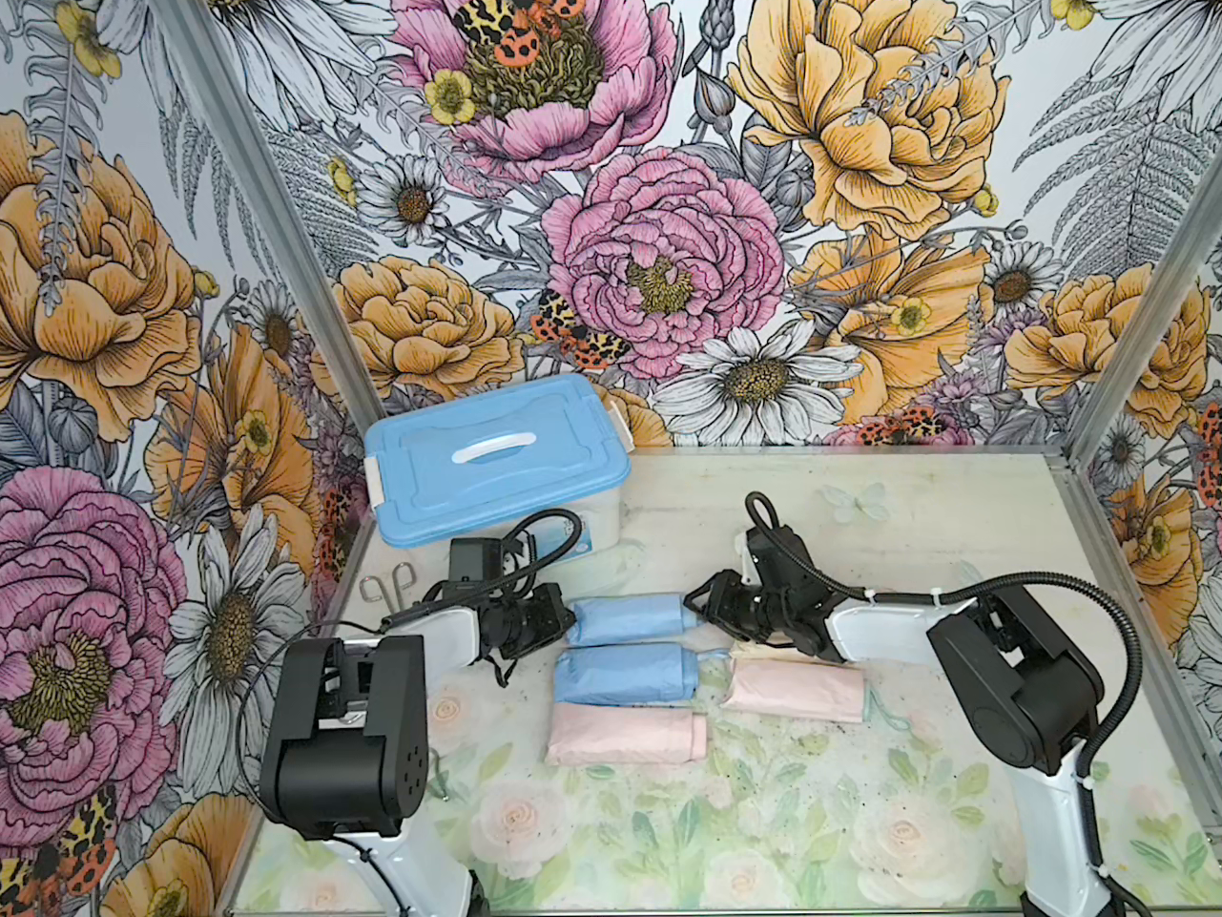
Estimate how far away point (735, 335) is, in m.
1.12
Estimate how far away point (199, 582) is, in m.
0.81
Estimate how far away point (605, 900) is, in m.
0.80
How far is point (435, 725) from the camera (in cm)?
92.5
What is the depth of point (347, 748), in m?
0.49
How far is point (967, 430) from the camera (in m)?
1.26
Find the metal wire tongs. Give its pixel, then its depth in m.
(402, 563), 1.079 m
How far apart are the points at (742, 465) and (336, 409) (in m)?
0.65
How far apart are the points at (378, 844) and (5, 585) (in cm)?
38.1
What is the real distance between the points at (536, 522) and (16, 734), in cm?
50.4
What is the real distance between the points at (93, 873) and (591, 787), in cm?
47.6
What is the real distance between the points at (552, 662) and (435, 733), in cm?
16.8
